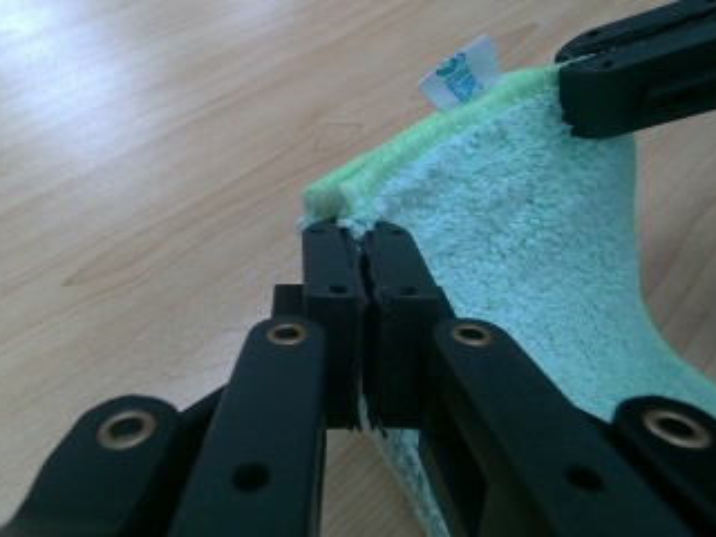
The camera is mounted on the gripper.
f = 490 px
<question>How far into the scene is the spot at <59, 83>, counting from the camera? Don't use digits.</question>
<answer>Twenty-three centimetres</answer>
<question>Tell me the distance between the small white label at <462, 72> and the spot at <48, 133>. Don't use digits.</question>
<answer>Nineteen centimetres</answer>
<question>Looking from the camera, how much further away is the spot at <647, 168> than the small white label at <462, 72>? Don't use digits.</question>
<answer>Fourteen centimetres</answer>
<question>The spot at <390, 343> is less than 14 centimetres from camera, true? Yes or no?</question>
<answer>Yes</answer>
